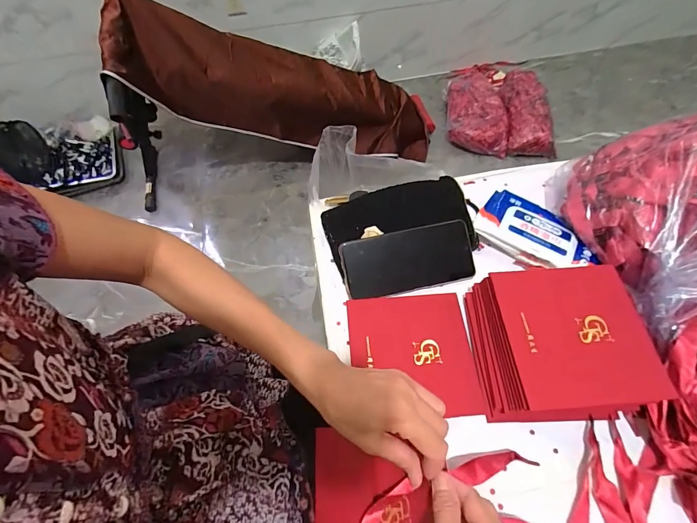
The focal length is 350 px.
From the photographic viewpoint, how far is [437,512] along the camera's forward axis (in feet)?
0.926

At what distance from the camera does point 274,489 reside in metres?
0.438

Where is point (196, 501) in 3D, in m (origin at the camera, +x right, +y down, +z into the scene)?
(-0.157, 0.247, 0.365)

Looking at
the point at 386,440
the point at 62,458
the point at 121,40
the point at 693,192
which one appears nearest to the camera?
the point at 62,458

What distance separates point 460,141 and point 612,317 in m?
1.304

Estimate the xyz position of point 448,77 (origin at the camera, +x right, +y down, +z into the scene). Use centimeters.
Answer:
(53.2, -98.0, 180.9)

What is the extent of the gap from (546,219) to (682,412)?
246mm

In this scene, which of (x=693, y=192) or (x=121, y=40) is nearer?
(x=693, y=192)

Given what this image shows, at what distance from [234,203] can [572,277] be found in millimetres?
1411

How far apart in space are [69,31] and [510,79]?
1905mm

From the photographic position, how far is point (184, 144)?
1702 mm

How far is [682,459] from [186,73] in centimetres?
149.5

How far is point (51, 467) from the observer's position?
207 millimetres

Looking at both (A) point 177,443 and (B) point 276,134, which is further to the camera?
(B) point 276,134

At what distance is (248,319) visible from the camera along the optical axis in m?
0.337

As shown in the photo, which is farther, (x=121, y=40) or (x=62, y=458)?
(x=121, y=40)

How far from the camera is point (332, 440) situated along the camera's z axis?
372 millimetres

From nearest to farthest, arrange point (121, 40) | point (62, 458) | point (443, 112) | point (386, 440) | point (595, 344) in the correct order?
1. point (62, 458)
2. point (386, 440)
3. point (595, 344)
4. point (121, 40)
5. point (443, 112)

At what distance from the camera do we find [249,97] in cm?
127.2

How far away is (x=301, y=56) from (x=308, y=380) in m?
1.480

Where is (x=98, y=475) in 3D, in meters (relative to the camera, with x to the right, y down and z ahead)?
(-0.171, 0.145, 0.241)

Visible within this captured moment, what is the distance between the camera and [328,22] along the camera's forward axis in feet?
5.158

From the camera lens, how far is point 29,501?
0.195m
